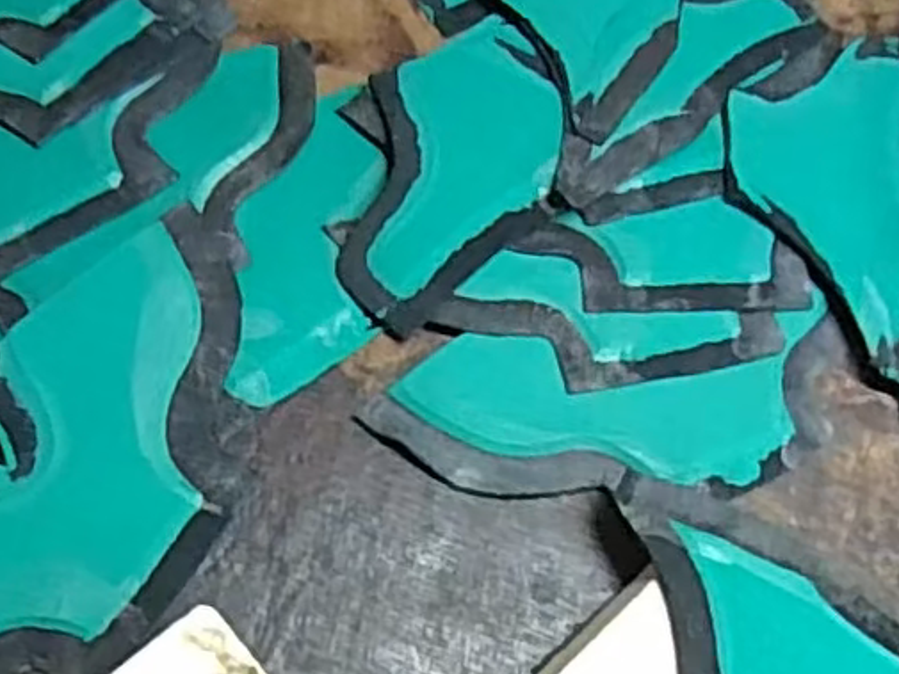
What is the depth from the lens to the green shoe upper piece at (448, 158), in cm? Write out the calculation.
Edges: (484, 19), (425, 323)
Actual size across the line of sight ~ 10.9 cm
Size in the image = sqrt((484 - 425)**2 + (323 - 19)**2) = 310 px
Focal length ~ 1060 px
Depth = focal length * actual size / size in the image = 1060 * 10.9 / 310 = 37.3 cm
